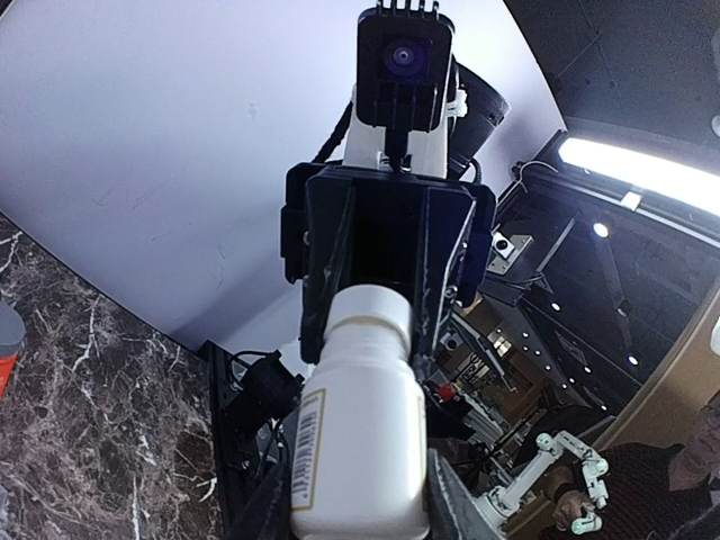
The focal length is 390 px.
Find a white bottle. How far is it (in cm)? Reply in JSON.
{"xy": [358, 466], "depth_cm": 7.5}
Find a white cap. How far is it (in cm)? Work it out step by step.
Pixel: (376, 303)
Endpoints: (331, 309), (411, 320)
Size in pixels = √((411 − 331)² + (320 − 309)²) = 81 px
Physical size ≈ 2.4 cm
Depth = focal length × physical size ÷ size in pixels = 390 × 2.4 ÷ 81 = 11.6 cm
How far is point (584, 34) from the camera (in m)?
2.25
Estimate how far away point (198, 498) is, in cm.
6.8
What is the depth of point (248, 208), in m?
0.66
